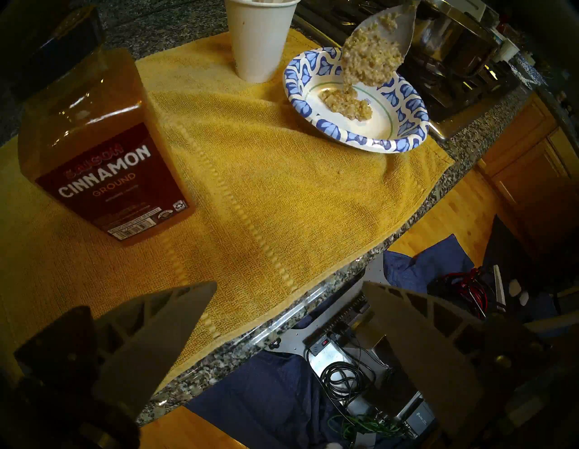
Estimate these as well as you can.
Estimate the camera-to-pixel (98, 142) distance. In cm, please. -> about 8.7 centimetres
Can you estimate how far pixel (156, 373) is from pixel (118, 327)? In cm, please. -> about 2.1 centimetres
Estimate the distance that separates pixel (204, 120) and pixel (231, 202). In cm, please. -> about 10.2 centimetres
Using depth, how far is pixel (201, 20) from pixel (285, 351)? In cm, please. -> about 105.7 centimetres
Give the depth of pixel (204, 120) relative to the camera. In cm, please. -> about 22.9 centimetres
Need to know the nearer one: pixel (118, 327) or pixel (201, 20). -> pixel (118, 327)
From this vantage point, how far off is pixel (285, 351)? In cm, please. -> about 86.5 centimetres
